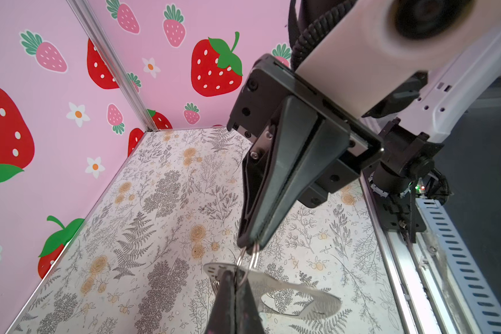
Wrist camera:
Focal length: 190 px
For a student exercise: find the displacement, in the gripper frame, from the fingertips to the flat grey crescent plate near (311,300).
5.2 inches right, 9.4 inches down, 5.3 inches forward
